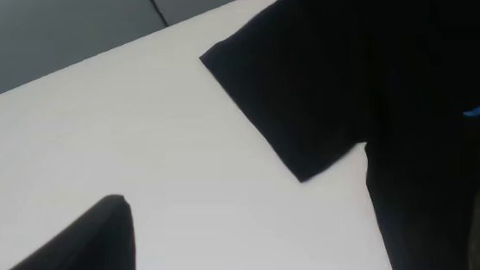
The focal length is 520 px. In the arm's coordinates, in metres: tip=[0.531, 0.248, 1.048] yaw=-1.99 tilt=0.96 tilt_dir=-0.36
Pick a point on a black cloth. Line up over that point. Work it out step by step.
Black cloth: at (408, 47)
Going straight down, the gripper lands: below the picture
Gap right in the picture ~ 0.097 m
Gap up in the picture ~ 0.259 m
Picture right, in the arm's axes = (cos(yaw), sin(yaw)) = (cos(-1.99), sin(-1.99)) = (-0.407, -0.913)
Picture up, in the arm's axes = (-sin(yaw), cos(yaw)) = (0.913, -0.407)
Move = gap right * picture right + gap up * picture up = 0.097 * (-0.407, -0.913) + 0.259 * (0.913, -0.407) = (0.197, -0.194) m
New position = tip + move = (0.531, 0.248) + (0.197, -0.194) = (0.728, 0.054) m
Distance to move = sqrt(0.197**2 + (-0.194)**2) = 0.276 m
Lined up before moving (within 0.02 m)? 0.276 >= 0.02, so no
